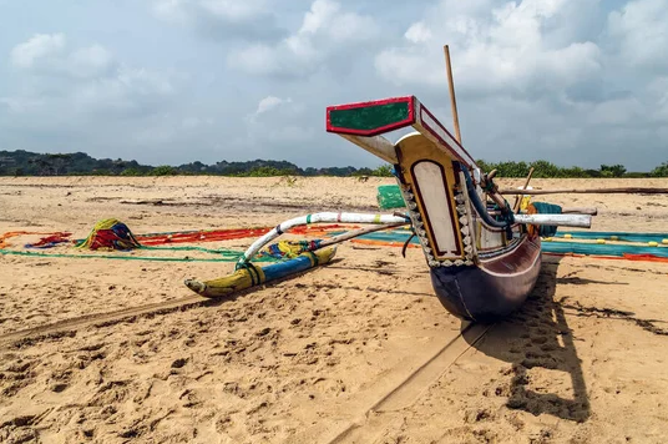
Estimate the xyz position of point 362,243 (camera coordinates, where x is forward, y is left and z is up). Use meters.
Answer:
(9.45, -0.57, -0.44)

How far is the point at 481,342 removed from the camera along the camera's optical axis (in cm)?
400

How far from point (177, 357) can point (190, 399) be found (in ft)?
2.36

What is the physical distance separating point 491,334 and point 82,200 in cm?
1914

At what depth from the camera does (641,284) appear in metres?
5.82

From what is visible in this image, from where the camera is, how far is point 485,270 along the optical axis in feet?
12.0

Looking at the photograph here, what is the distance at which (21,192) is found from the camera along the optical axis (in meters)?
22.3

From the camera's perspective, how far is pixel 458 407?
294cm

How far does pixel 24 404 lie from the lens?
2834mm

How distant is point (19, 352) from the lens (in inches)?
141

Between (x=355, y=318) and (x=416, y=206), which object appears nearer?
(x=416, y=206)

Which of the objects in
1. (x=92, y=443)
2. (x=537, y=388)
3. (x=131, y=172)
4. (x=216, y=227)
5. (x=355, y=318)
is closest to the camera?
(x=92, y=443)

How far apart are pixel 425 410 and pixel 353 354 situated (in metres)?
0.97

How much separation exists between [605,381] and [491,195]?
2004 mm

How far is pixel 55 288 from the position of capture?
531 cm

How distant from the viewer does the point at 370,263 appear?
7172 mm

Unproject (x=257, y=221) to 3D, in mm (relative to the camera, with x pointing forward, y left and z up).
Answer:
(13200, 2188, 20)

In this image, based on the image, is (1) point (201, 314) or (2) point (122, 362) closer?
(2) point (122, 362)

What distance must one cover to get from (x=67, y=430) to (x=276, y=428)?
1160mm

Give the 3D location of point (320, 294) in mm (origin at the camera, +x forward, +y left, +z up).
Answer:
(5459, 154, -857)

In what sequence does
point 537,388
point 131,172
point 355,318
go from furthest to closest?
1. point 131,172
2. point 355,318
3. point 537,388

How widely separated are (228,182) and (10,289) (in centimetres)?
2167

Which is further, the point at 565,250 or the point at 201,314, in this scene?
the point at 565,250
